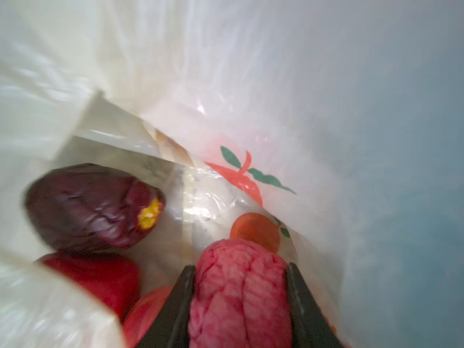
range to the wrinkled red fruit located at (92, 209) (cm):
11.5
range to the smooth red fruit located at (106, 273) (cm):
12.5
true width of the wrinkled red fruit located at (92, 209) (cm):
5.2
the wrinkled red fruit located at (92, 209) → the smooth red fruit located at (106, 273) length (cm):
4.1
